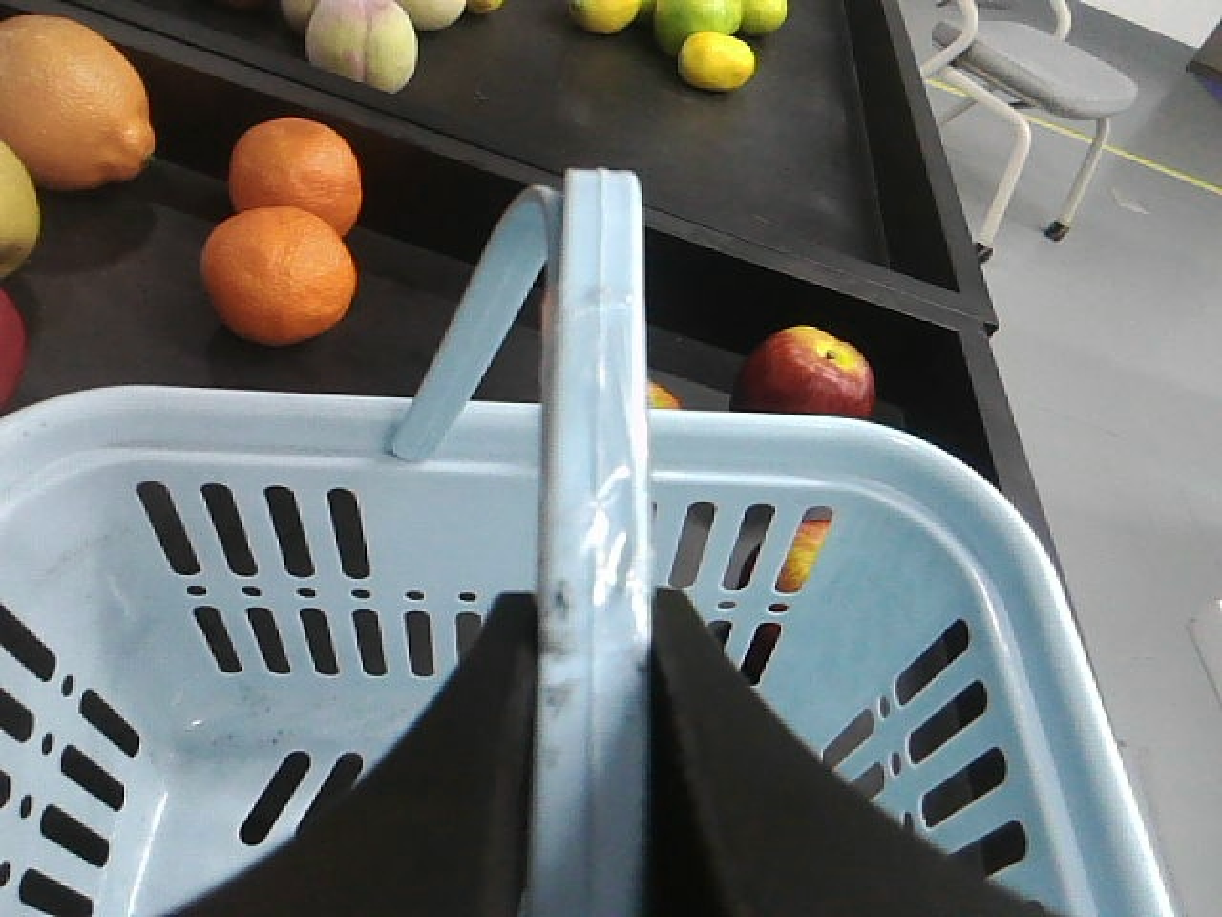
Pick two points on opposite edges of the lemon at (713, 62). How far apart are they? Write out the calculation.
Physical size ~ 7.4 cm
Edges: (678, 62), (755, 62)
Size in the image = 755 - 678 = 77 px
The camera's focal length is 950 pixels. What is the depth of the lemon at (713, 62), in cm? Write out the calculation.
Depth = focal length * physical size / size in the image = 950 * 7.4 / 77 = 91.3 cm
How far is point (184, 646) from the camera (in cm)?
30.3
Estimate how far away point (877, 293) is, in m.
0.613
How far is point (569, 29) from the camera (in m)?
0.958
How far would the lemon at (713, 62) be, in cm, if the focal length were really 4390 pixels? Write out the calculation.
Depth = focal length * physical size / size in the image = 4390 * 7.4 / 77 = 421.9 cm
